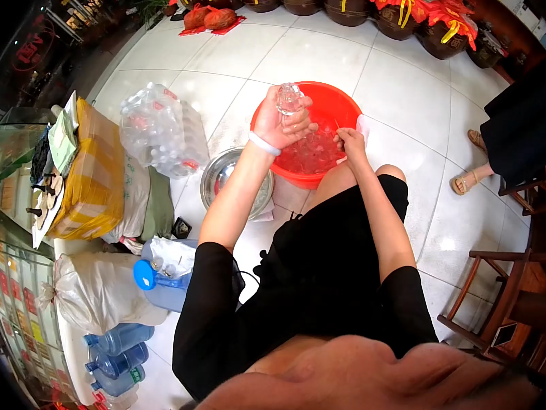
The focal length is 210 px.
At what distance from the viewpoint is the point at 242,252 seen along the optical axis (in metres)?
0.887

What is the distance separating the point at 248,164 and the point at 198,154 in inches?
27.45

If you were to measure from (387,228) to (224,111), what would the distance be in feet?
3.220

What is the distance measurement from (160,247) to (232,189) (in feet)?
1.479

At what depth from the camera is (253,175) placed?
0.343 m

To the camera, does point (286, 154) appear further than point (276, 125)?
Yes

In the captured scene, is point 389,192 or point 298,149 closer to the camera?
point 389,192

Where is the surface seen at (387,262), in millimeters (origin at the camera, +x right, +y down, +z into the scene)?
(208, 105, 330)

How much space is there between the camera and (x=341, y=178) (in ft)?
1.558

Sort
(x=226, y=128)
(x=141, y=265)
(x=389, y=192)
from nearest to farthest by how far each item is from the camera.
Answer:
(x=389, y=192)
(x=141, y=265)
(x=226, y=128)

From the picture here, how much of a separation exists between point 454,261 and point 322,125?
0.896 metres

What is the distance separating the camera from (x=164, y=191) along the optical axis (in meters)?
0.919

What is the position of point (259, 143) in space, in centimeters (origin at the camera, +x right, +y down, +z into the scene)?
(-2.1, -9.7, 32.2)

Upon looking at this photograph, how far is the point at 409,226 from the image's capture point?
76.6 centimetres

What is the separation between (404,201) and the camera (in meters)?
0.442

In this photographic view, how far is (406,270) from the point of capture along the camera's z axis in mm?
301

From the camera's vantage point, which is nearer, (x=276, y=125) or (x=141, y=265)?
(x=276, y=125)

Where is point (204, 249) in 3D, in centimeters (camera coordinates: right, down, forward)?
(-12.4, 7.9, 35.7)

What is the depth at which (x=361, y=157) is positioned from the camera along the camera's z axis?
0.415m

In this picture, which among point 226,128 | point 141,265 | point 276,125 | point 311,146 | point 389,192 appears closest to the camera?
point 276,125

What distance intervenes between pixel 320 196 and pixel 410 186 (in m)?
0.567

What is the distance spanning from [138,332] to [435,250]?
149.6 centimetres

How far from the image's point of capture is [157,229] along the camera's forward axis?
0.836 m
